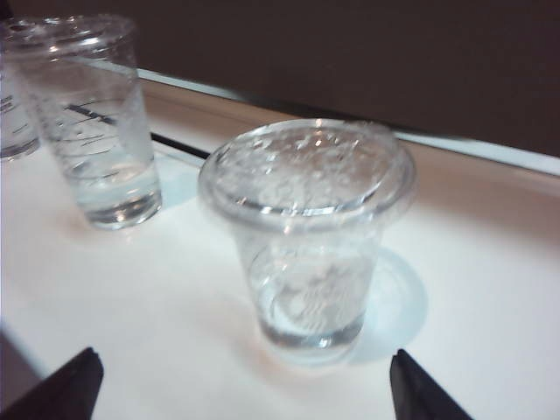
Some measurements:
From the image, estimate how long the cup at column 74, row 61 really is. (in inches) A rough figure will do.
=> Maybe 6 in.
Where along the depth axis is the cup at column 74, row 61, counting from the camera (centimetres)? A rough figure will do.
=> I'd say 25 cm.
